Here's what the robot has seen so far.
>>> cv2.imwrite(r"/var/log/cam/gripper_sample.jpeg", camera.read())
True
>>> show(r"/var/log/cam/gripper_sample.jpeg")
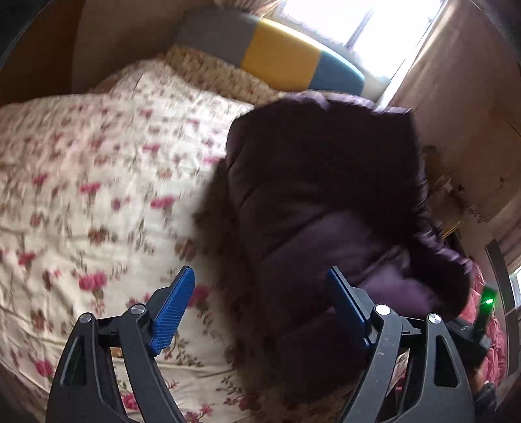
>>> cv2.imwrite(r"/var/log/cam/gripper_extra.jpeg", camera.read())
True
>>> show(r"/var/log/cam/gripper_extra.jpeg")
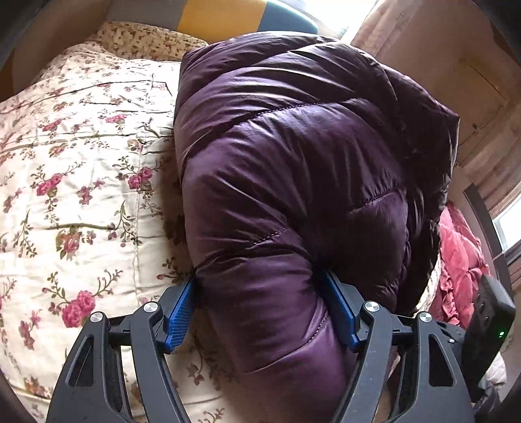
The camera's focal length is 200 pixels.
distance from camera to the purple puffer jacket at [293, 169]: 92 mm
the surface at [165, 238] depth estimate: 133 mm
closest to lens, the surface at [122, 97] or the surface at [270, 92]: The surface at [270, 92]
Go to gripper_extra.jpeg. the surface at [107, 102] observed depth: 174 mm
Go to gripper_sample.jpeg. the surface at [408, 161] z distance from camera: 142 mm
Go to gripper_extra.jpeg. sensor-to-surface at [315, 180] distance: 95 mm
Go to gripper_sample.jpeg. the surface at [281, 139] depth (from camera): 201 mm
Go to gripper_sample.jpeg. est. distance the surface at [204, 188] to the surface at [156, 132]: 151 mm
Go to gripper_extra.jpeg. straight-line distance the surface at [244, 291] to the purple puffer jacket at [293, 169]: 60 mm
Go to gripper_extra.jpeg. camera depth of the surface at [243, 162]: 88 mm
